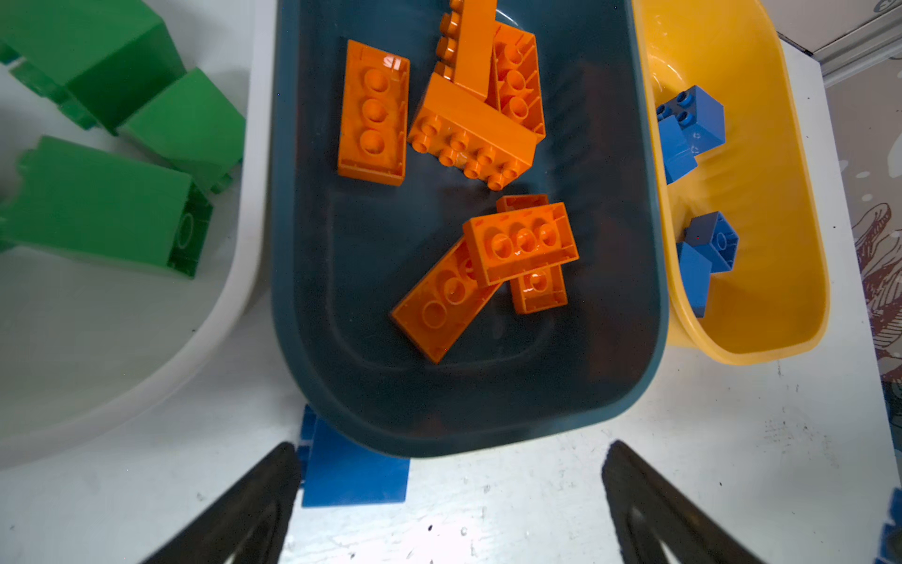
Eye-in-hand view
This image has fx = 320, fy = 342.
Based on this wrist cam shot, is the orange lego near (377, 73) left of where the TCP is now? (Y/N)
Y.
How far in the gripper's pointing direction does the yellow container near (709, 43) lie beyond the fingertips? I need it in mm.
Something like 245 mm.
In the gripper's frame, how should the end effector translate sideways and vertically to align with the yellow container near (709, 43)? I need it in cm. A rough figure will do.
The gripper should go 22 cm right and 13 cm up.
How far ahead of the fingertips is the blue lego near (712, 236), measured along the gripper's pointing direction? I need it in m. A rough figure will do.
It's 0.16 m.
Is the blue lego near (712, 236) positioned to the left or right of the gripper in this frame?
I'd say right.
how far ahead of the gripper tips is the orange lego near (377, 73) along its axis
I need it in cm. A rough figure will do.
13 cm ahead.
